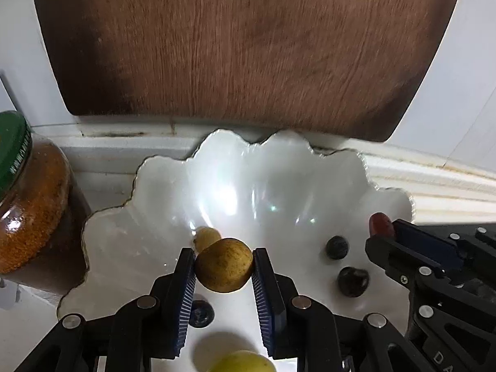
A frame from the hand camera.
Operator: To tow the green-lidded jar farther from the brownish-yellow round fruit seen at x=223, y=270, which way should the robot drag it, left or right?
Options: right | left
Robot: left
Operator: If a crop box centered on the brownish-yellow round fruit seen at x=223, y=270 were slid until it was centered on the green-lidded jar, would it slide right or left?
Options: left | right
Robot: left
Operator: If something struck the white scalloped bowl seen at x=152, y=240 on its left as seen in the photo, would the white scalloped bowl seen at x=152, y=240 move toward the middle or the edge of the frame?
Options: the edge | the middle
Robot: the middle
